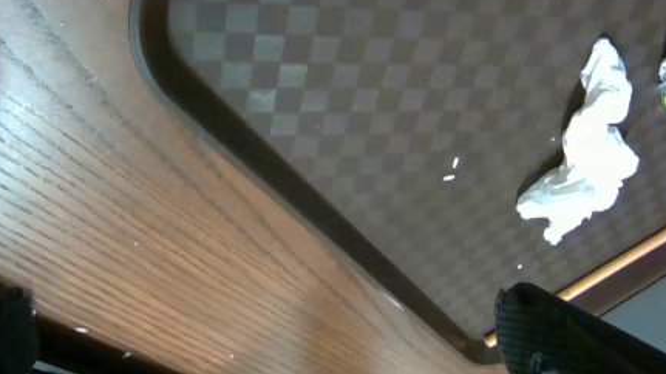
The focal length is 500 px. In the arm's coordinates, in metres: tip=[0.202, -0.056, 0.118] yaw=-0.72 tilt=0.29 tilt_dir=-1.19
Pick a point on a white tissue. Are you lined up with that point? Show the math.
White tissue: at (575, 190)
Spot straight below the gripper: (176, 46)
Gap right in the image ≈ 0.219 m
Gap up in the image ≈ -0.103 m
Image right, in the arm's axes = (cos(yaw), sin(yaw)) = (cos(-0.72), sin(-0.72)) = (0.752, -0.659)
Image up, in the arm's axes = (-sin(yaw), cos(yaw)) = (0.659, 0.752)
Move = gap right × image right + gap up × image up = 0.219 × (0.752, -0.659) + (-0.103) × (0.659, 0.752) = (0.097, -0.222) m
Target = tip + move = (0.202, -0.056) + (0.097, -0.222) = (0.299, -0.278) m
Distance to move = √(0.097² + (-0.222)²) = 0.242 m
Lined up (within 0.02 m)? 0.242 ≥ 0.02, so no
